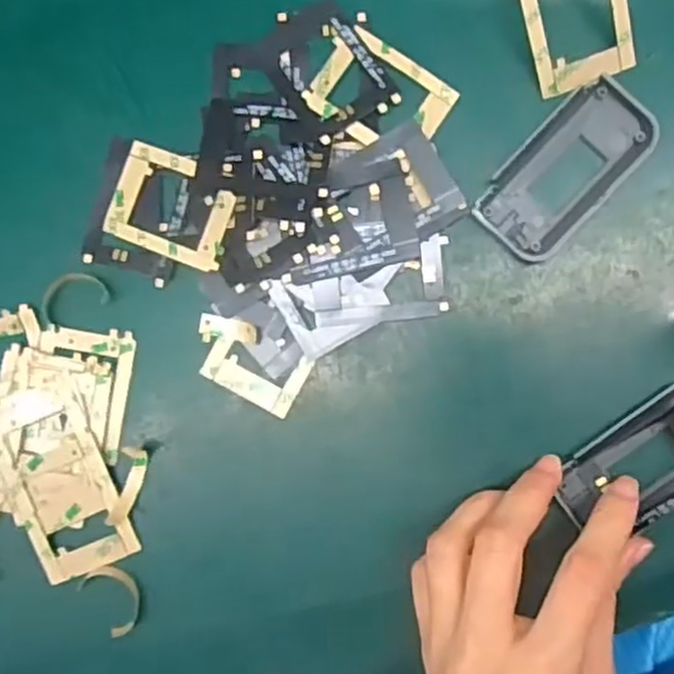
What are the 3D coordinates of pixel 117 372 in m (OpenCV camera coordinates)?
(-0.089, 0.014, 0.313)

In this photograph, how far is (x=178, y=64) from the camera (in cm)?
31.3

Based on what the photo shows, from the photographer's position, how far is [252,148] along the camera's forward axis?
300 millimetres

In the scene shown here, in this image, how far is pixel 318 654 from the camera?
0.306m

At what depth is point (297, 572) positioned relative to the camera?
1.002ft

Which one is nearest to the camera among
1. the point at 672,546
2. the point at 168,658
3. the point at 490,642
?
the point at 490,642

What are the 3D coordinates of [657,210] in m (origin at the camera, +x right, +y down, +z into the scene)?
(0.130, -0.051, 0.287)

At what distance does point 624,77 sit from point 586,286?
0.086 meters

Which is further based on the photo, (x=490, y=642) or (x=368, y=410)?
(x=368, y=410)

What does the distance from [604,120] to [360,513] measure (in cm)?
18.7

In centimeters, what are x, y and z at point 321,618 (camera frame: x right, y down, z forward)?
(-0.5, 11.5, 30.6)

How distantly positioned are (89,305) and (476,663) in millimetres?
204

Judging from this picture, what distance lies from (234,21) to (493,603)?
0.248 metres

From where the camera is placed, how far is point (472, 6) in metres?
0.304

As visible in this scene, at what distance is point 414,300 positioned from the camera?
29.6cm

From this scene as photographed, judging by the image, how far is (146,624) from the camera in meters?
0.309

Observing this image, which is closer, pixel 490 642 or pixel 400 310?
pixel 490 642

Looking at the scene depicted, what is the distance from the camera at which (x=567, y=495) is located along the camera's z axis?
11.28 inches

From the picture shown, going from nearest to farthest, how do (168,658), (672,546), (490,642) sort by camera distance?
(490,642) < (672,546) < (168,658)

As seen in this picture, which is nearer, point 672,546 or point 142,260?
point 672,546

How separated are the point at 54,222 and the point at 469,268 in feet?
0.568

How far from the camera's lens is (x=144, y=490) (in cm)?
31.3

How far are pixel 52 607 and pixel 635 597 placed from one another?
23.4 cm
